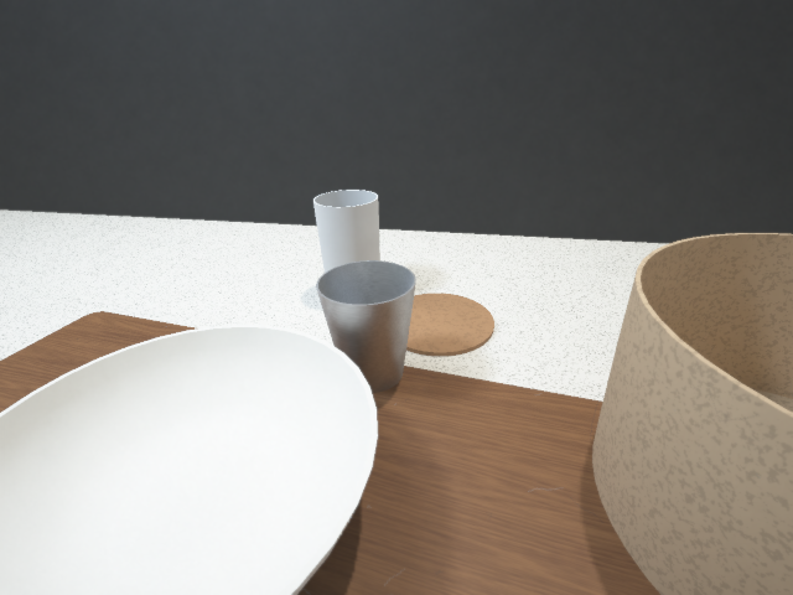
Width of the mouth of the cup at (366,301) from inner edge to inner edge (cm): 6 cm
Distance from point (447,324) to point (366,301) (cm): 9 cm
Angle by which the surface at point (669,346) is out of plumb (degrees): 0°
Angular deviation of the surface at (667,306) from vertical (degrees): 1°
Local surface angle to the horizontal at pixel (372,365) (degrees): 82°
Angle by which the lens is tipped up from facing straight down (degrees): 61°
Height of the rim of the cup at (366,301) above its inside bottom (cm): 7 cm
